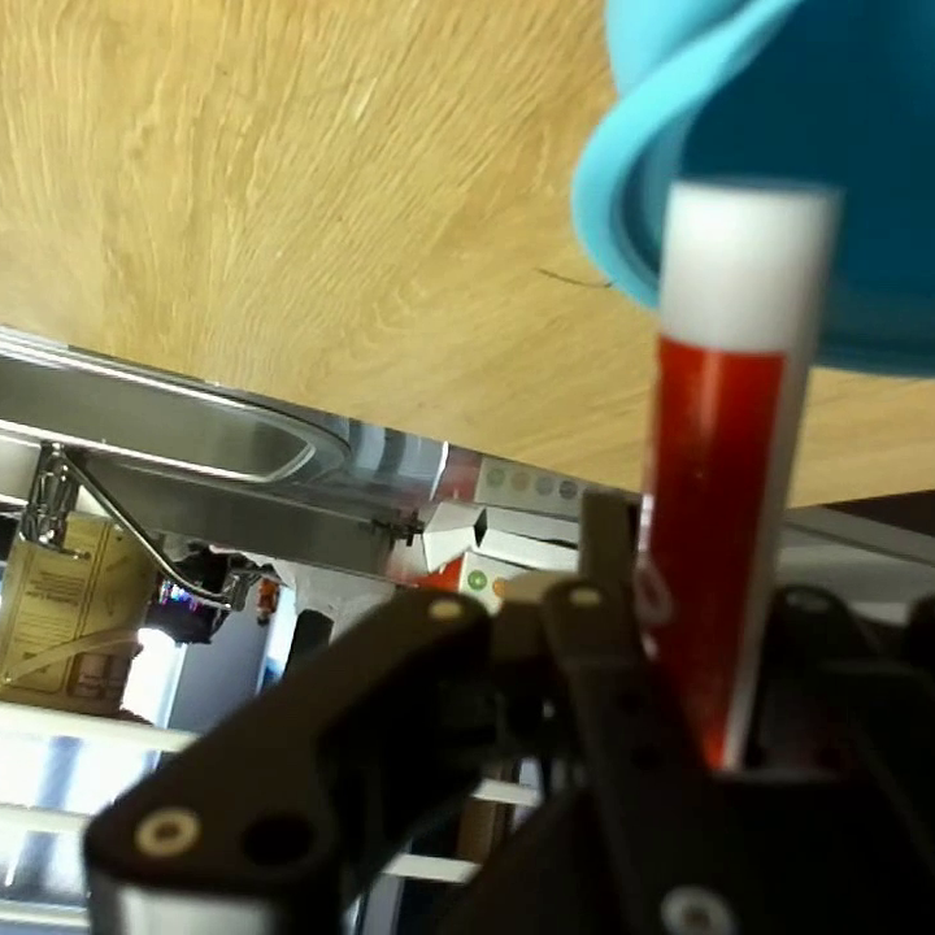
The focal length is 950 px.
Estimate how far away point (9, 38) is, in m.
0.246
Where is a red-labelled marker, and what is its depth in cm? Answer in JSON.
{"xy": [747, 231], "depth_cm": 10.4}
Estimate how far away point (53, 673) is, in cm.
103.7
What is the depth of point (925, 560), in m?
0.729
